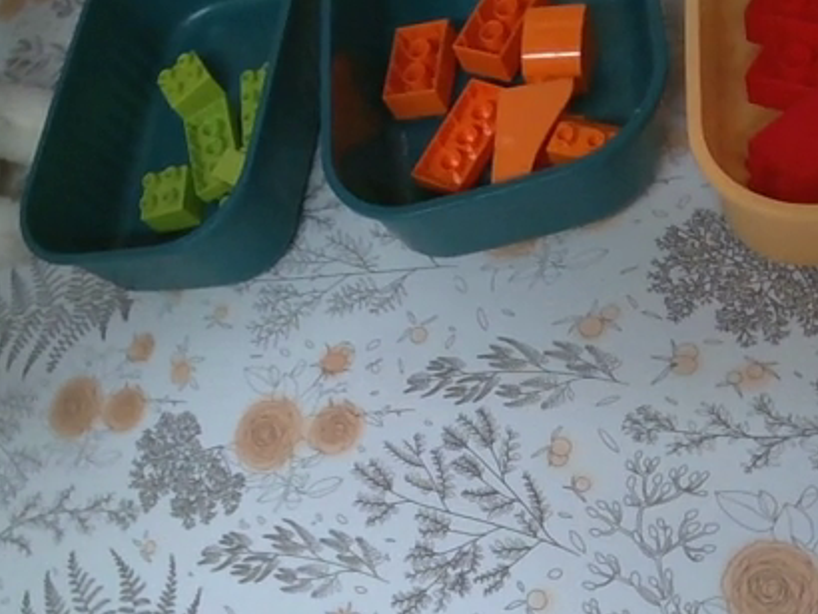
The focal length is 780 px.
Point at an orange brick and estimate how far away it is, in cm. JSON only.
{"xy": [555, 28], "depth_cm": 39.0}
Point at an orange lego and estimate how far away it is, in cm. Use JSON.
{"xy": [489, 46], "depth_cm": 41.6}
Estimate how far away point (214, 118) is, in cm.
48.6
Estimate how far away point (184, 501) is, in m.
0.426
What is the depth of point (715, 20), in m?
0.371
